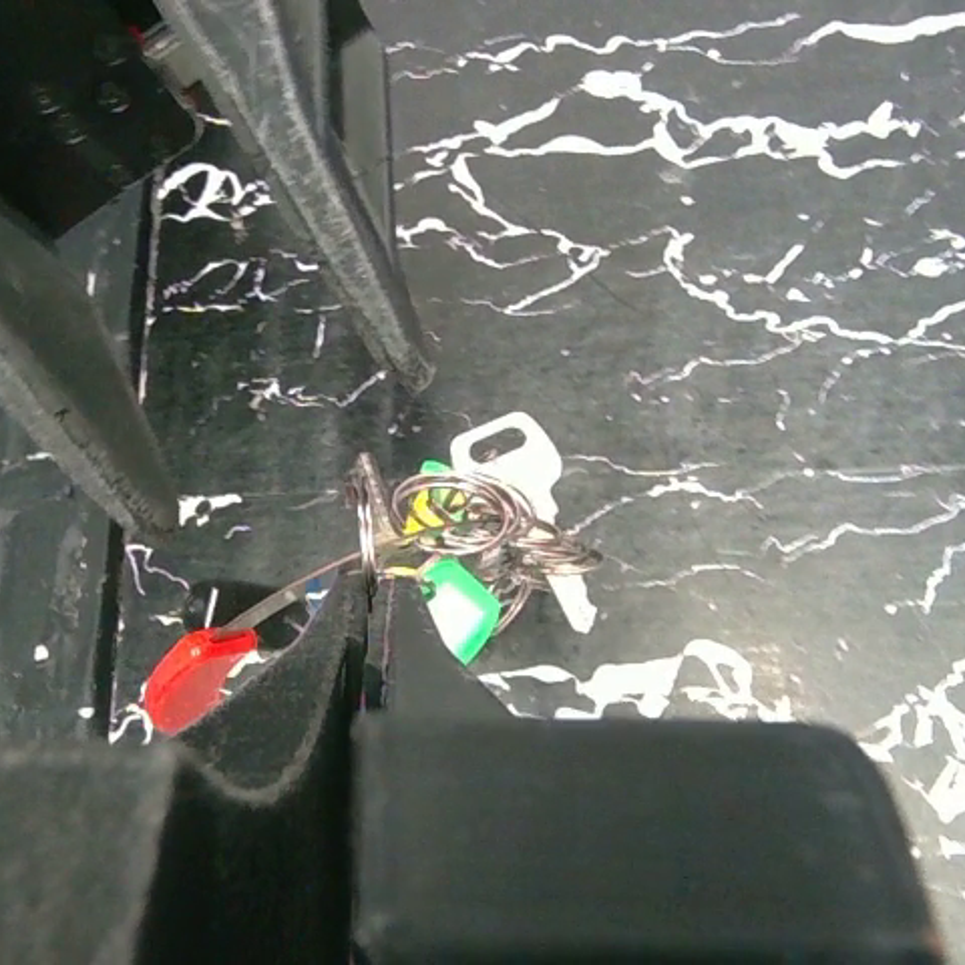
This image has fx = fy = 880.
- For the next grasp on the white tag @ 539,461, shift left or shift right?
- Right, as far as I can tell.
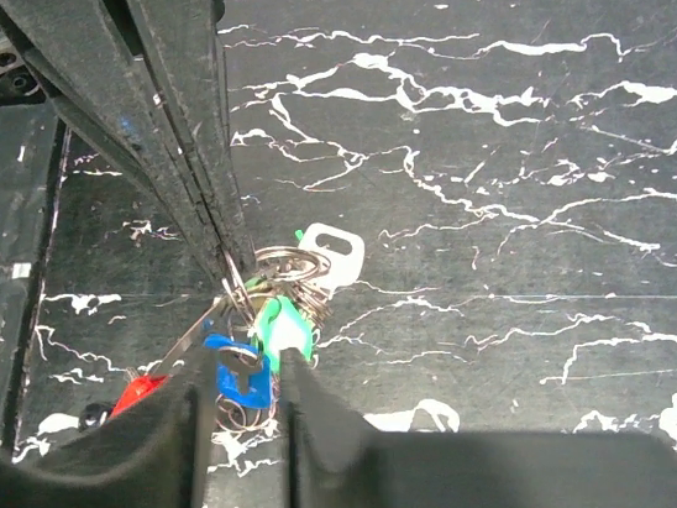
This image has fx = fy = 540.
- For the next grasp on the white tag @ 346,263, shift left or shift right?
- Right, as far as I can tell.
